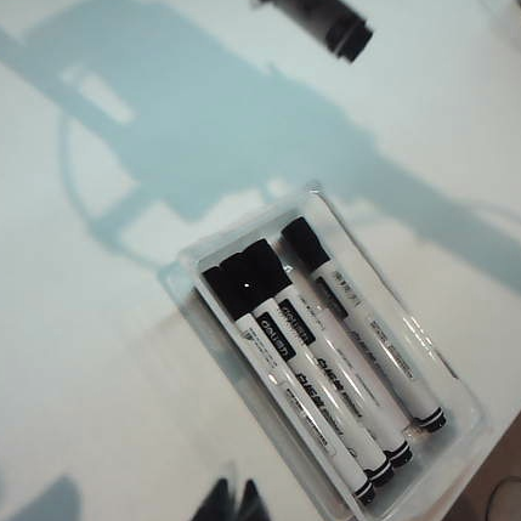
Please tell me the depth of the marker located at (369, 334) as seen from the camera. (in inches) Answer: Around 12.2 inches.
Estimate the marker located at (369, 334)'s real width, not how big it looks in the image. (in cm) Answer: Around 1.7 centimeters.
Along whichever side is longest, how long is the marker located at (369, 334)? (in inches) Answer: Around 5.6 inches.
